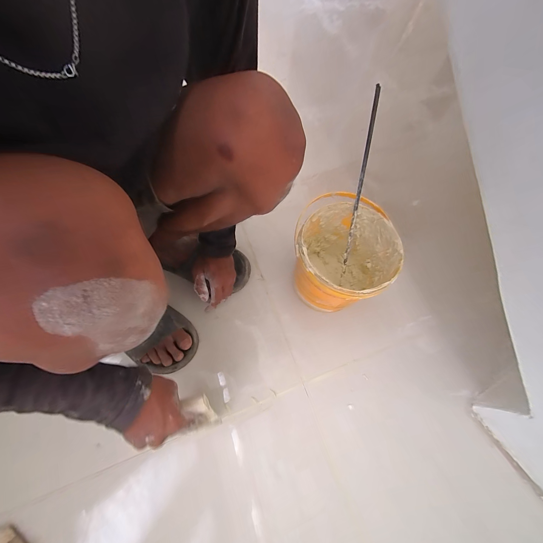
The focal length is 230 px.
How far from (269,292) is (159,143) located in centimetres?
40.1

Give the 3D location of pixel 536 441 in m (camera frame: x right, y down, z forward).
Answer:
(0.469, 0.302, 0.410)

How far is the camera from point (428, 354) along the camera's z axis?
0.51 m

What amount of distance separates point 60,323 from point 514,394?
607 mm

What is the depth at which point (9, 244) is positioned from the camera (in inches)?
3.86

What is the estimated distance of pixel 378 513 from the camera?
40.4 centimetres

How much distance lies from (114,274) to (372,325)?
54.3 cm

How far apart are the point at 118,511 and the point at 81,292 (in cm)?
133.5

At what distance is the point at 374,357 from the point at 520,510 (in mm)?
329

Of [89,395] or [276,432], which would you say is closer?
[89,395]

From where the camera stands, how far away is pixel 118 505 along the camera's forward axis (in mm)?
927

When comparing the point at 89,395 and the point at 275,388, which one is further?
the point at 275,388

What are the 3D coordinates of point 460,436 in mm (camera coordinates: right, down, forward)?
(373, 325, 457)

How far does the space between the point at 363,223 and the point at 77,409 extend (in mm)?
534

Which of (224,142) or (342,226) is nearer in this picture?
(224,142)

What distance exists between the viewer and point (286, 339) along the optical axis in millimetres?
525

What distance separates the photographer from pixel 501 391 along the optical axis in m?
0.42

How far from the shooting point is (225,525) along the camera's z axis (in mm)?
1874

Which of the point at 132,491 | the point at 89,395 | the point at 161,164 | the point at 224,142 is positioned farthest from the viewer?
the point at 132,491

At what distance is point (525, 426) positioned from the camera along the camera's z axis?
1.396 ft

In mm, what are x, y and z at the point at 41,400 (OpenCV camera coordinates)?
(-251, 141, 253)

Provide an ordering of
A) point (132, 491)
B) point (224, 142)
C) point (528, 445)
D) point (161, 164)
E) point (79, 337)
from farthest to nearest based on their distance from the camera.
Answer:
point (132, 491)
point (528, 445)
point (161, 164)
point (224, 142)
point (79, 337)

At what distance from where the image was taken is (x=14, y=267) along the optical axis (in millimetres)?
99
